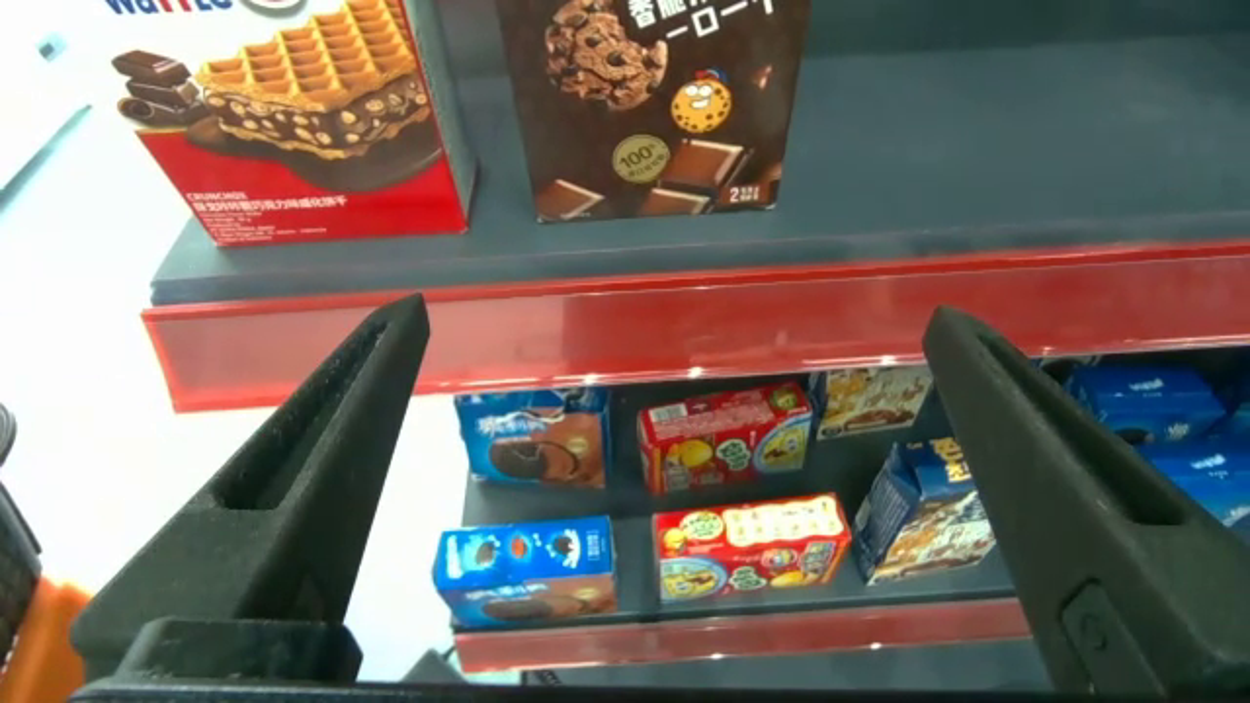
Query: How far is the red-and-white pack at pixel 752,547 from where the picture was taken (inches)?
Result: 19.4 inches from the camera.
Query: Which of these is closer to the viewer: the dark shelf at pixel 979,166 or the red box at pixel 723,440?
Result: The dark shelf is closer.
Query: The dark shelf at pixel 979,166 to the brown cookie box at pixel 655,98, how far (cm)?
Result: Best guess: 14.3 centimeters.
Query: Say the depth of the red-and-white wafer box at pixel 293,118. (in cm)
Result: The red-and-white wafer box at pixel 293,118 sits about 20.1 centimeters away.
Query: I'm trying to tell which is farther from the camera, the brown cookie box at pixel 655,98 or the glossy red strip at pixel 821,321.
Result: Farther: the glossy red strip
